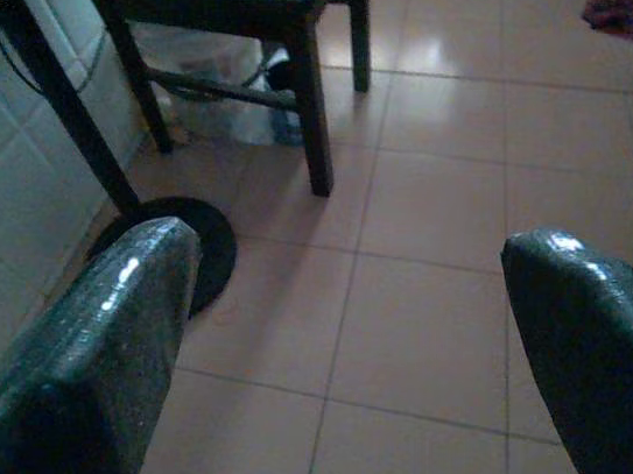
Could you estimate how far the spot at column 282, row 221 is from the camera in cm? Round it.
=> 96 centimetres
What's the depth of the spot at column 358, row 169 in this frame in cm? Round it.
=> 102 centimetres
Which is nearer to the camera, would you say: the spot at column 274, row 383 or the spot at column 111, row 103?
=> The spot at column 274, row 383
